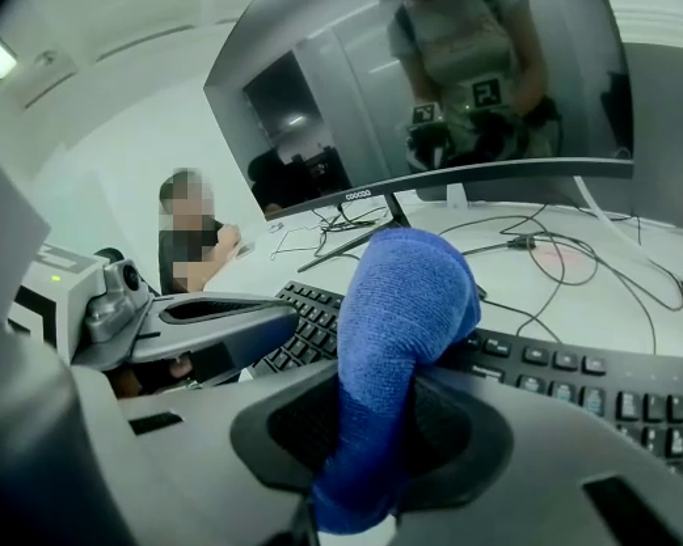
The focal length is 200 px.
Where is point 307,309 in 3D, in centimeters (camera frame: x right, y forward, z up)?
(-4.0, 22.9, -4.2)

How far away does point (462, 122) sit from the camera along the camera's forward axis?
13.3cm

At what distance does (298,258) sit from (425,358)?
0.428m

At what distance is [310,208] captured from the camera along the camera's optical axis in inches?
13.95

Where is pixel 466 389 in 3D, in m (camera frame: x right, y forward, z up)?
(0.044, 0.058, -0.044)

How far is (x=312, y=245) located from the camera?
1.676ft

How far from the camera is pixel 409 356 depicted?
2.96 inches

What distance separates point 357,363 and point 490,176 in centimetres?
20.2

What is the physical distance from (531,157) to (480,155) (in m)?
0.049

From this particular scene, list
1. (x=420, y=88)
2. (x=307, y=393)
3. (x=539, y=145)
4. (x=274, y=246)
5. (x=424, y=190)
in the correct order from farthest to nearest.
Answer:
1. (x=274, y=246)
2. (x=424, y=190)
3. (x=420, y=88)
4. (x=539, y=145)
5. (x=307, y=393)

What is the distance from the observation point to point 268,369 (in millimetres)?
182

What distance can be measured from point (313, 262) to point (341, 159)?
0.202 m

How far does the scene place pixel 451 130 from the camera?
0.144 meters

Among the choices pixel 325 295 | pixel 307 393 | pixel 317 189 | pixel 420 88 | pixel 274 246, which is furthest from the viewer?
pixel 274 246

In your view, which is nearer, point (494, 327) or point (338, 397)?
point (338, 397)

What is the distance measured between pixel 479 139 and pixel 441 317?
6.87 inches

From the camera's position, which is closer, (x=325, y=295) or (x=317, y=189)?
(x=325, y=295)

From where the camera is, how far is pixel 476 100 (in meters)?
0.112

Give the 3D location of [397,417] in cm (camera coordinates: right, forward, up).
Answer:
(2.3, 7.4, -6.3)

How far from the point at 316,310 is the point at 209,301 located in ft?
0.357

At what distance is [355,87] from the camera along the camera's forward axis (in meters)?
0.168

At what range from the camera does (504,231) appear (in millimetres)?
220

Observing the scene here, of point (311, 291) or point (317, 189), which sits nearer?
point (311, 291)
